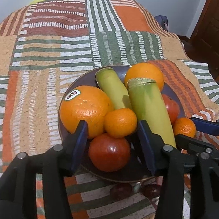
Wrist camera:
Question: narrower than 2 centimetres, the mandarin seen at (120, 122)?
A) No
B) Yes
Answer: A

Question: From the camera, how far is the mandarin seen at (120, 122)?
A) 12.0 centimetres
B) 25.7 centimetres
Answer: A

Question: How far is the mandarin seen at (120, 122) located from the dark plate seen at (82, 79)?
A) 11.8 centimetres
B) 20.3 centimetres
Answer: A

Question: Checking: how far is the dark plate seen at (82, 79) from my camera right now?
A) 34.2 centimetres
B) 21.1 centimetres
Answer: B

